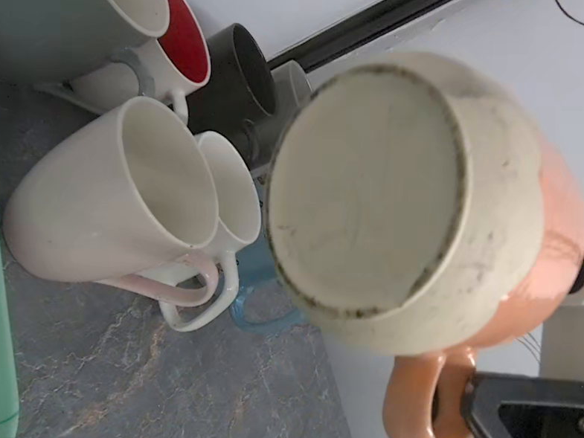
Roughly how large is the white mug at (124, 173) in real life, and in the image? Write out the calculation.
Physical span ~ 10.2 cm
Endpoints: (103, 283), (140, 97)
Span in pixels = sqrt((140 - 103)**2 + (283 - 97)**2) = 190 px
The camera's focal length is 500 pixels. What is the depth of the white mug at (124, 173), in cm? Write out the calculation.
Depth = focal length * physical span / span in pixels = 500 * 10.2 / 190 = 26.8 cm
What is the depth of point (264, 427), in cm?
48.4
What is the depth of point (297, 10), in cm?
63.9
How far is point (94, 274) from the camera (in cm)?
29.4
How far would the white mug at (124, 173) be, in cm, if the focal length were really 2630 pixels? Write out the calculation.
Depth = focal length * physical span / span in pixels = 2630 * 10.2 / 190 = 141.2 cm
